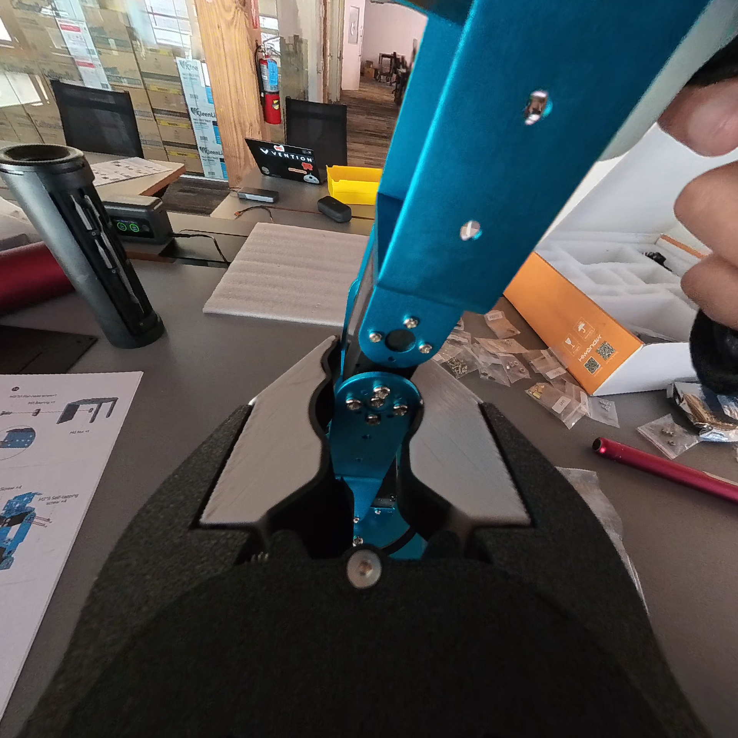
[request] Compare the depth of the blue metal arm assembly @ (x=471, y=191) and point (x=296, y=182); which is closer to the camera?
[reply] Should be the blue metal arm assembly @ (x=471, y=191).
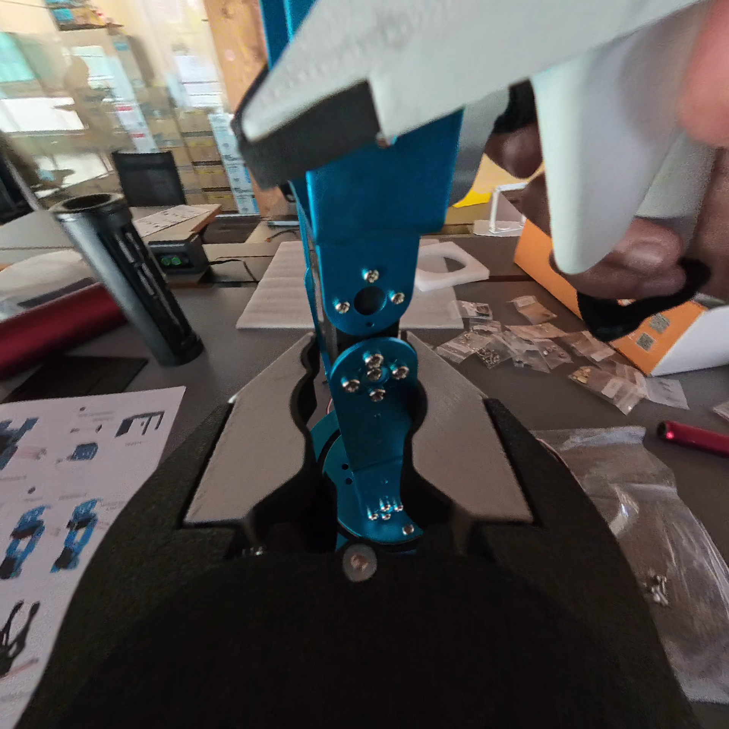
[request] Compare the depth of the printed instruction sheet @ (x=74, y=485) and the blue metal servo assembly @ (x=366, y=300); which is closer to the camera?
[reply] Should be the blue metal servo assembly.
